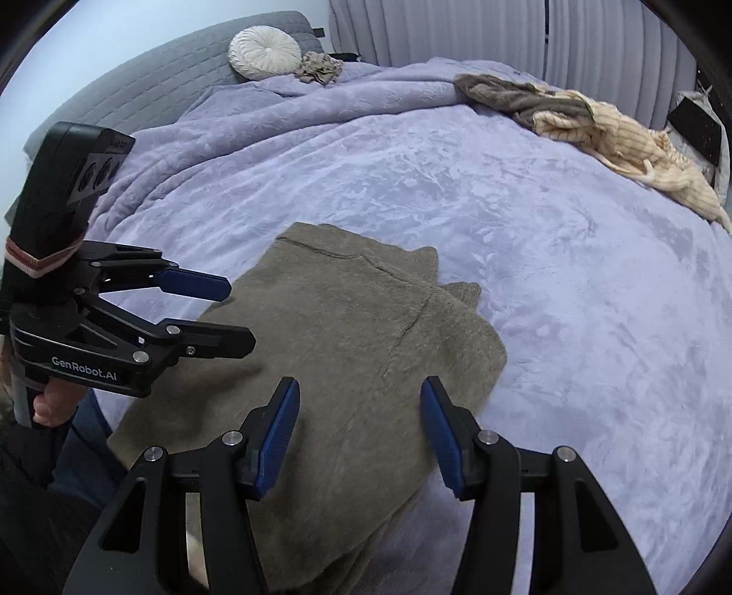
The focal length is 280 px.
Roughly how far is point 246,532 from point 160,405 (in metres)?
0.148

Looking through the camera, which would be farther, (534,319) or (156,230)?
(156,230)

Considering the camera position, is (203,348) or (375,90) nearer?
(203,348)

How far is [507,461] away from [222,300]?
0.203 metres

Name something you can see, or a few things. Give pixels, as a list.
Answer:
- round white cushion (266, 51)

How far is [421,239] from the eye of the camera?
261 mm

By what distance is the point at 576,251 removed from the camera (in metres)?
0.230

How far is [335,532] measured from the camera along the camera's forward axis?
9.9 centimetres

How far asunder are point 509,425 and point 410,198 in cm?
26.2

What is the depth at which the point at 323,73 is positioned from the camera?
0.857m

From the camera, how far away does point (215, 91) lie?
0.800 metres

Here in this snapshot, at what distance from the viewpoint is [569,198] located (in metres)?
0.275

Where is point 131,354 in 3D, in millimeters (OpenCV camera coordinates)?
(-92, 17, 86)

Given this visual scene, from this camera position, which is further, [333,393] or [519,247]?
[519,247]

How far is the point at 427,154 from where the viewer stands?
362 mm

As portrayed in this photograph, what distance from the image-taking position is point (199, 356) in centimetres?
12.6

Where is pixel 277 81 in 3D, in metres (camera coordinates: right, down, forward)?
(-0.334, -0.953, 0.835)

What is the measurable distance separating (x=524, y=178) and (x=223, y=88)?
4.030 feet
